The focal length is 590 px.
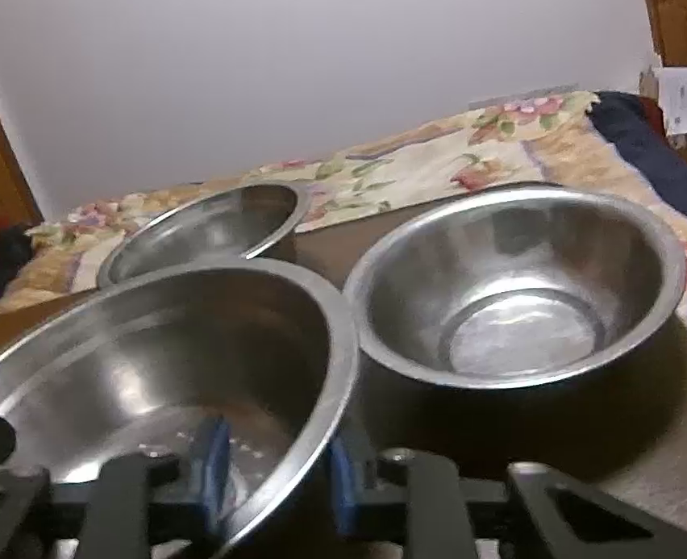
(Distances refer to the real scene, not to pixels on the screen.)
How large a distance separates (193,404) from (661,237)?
7.40 inches

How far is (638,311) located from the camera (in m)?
0.201

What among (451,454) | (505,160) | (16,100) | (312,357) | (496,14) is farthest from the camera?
(16,100)

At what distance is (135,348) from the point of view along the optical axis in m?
0.218

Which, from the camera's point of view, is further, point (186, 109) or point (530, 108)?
point (186, 109)

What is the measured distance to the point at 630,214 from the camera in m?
0.222

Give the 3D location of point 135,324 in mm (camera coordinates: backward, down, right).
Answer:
(-218, 17, -79)

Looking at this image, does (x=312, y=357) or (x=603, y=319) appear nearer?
(x=312, y=357)

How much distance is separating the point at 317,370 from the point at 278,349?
2.3cm

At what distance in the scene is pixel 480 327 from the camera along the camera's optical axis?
9.86 inches

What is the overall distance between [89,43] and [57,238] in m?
1.050

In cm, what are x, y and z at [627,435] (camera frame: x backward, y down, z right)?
(-18.1, 5.2, 9.7)

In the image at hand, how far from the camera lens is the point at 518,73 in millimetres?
1973

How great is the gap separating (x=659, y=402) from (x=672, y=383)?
0.011 metres

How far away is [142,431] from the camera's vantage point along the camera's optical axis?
21.0 cm

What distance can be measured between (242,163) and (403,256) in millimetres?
2011

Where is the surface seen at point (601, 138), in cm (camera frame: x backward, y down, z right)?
(-109.3, -27.9, 52.1)

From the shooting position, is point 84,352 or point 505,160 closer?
point 84,352

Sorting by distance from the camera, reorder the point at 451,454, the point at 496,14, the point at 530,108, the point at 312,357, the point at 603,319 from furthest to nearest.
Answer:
1. the point at 496,14
2. the point at 530,108
3. the point at 603,319
4. the point at 451,454
5. the point at 312,357

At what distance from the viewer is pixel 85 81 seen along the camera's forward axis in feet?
6.670

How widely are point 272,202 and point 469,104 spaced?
1.850 metres

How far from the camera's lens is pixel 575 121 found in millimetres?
1175

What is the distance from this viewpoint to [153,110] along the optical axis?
2.088 m
